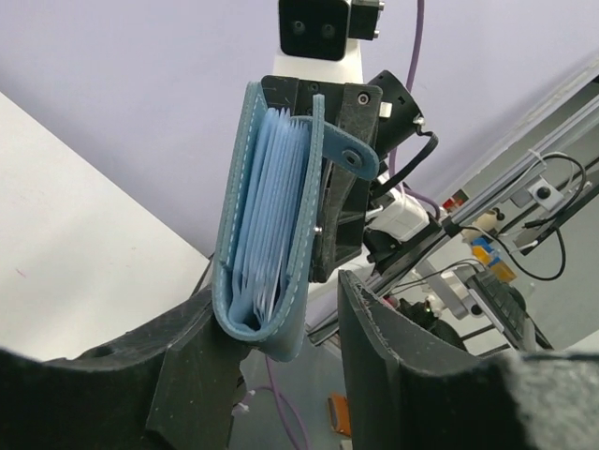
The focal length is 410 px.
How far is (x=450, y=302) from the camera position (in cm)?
85.3

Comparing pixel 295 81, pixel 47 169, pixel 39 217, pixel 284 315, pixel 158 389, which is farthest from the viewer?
pixel 47 169

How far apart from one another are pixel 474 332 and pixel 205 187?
7.481ft

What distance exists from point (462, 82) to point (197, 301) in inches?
32.25

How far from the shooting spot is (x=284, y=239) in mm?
103

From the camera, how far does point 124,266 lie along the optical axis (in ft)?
2.197

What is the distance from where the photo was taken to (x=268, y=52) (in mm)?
720

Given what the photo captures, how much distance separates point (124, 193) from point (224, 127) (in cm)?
23.5

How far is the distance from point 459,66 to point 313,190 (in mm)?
789

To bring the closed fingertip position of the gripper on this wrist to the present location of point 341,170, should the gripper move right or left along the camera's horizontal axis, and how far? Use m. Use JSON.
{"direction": "right", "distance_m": 0.024}

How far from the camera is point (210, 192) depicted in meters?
0.837

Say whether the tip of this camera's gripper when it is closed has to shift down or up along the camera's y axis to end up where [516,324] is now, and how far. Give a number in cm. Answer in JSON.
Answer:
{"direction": "down", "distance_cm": 14.4}

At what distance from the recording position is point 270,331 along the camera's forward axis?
0.093 metres

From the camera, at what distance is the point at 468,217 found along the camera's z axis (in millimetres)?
776

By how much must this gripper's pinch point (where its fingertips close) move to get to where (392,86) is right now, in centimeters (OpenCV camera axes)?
(7.5, -12.6, 16.6)

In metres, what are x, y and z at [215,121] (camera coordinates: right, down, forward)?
(-0.159, -0.196, 0.775)

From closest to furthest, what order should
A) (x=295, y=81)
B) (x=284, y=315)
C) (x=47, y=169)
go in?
(x=284, y=315) < (x=295, y=81) < (x=47, y=169)

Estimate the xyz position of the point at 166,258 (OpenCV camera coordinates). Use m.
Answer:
(-0.249, 0.062, 0.760)

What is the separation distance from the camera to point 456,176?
0.879 m

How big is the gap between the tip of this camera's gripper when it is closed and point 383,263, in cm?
50.0

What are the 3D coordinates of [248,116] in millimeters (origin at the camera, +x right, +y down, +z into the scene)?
(-14, -30, 115)

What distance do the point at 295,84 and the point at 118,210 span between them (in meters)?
0.616

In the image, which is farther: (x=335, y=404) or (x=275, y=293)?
(x=335, y=404)

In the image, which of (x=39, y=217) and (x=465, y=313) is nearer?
(x=39, y=217)

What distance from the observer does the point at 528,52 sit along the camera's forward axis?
0.766m

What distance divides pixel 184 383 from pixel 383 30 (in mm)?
770

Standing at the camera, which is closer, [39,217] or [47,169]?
[39,217]
